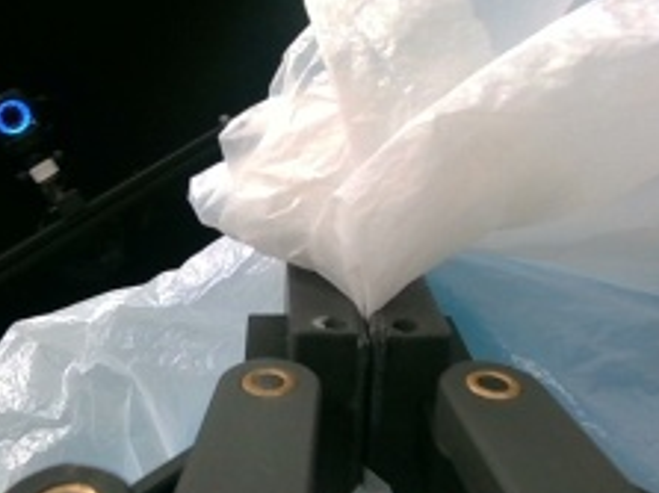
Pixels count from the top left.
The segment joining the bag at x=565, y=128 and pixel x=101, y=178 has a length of 108.9 cm.
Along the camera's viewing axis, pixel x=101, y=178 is 108.3 cm out.
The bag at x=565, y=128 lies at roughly 8.6 cm from the camera.
